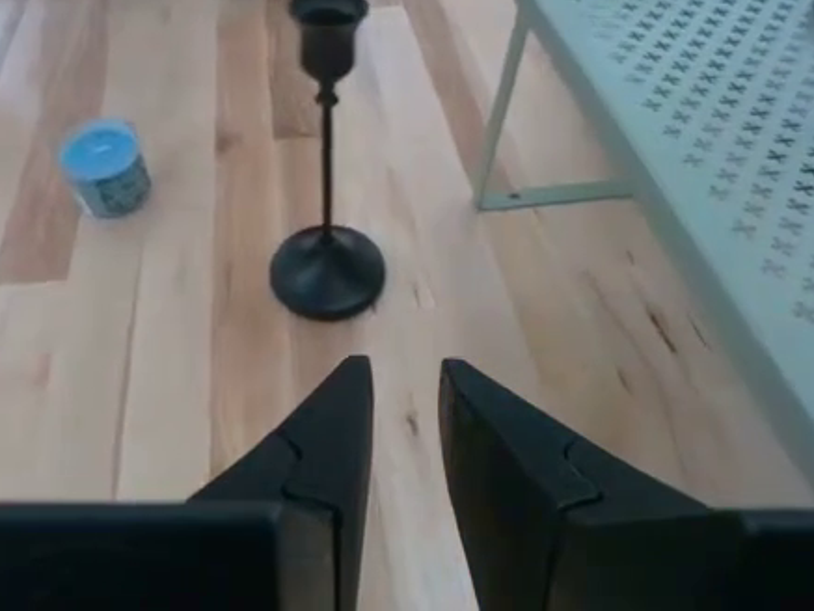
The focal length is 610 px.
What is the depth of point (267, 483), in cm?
6.3
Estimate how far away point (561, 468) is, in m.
0.07
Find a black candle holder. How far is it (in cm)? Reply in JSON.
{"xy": [325, 265], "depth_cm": 35.0}
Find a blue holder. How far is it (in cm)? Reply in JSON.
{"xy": [101, 161], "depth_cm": 37.5}
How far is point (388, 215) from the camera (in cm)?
39.8
